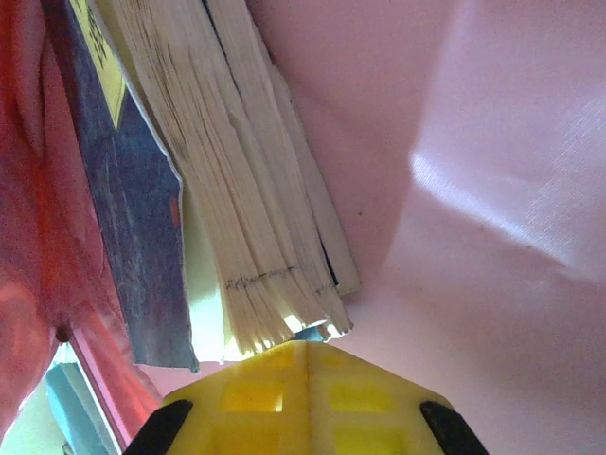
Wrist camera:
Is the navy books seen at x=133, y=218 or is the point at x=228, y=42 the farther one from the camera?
The navy books seen at x=133, y=218.

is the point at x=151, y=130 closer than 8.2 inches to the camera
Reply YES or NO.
YES.

